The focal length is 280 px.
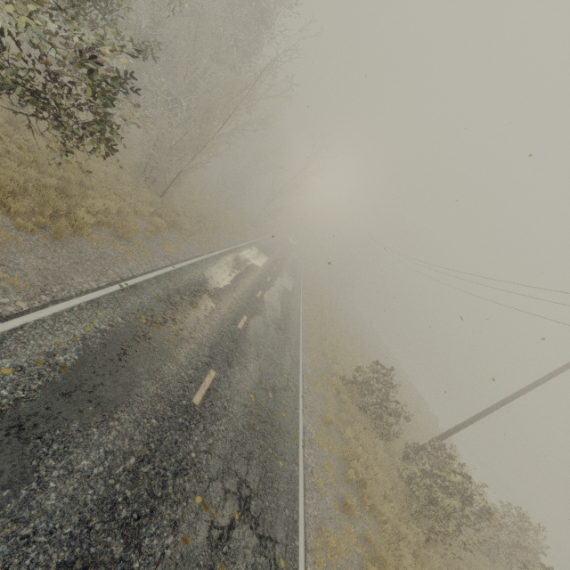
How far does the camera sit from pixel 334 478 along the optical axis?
9133 mm

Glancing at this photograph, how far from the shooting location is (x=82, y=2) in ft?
18.8

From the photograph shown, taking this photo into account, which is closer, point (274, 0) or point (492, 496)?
point (274, 0)

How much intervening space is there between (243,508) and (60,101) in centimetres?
937

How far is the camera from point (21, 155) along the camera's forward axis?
929cm

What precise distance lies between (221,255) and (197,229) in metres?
2.82

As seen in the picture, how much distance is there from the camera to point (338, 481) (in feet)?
30.2

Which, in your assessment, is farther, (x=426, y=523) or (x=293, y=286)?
(x=293, y=286)

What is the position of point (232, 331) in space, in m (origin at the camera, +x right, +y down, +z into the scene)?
(-2.00, 1.80, 10.96)

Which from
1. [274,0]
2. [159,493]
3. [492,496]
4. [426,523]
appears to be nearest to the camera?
[159,493]

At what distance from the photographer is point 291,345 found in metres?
14.9

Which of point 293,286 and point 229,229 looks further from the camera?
point 293,286

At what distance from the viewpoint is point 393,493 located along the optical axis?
426 inches

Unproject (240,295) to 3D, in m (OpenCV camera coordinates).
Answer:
(-2.28, 0.53, 14.72)

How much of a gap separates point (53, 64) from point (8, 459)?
75.3 feet

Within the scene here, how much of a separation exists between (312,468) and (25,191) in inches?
481

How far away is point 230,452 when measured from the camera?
21.1 ft

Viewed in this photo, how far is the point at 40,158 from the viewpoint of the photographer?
1013 cm

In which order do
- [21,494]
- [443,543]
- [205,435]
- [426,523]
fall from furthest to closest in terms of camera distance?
[426,523]
[443,543]
[205,435]
[21,494]

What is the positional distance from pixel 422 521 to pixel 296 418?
6194mm

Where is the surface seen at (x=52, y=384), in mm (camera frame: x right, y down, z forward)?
(-3923, 1673, 4801)

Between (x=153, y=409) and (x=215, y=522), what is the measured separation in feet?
7.69
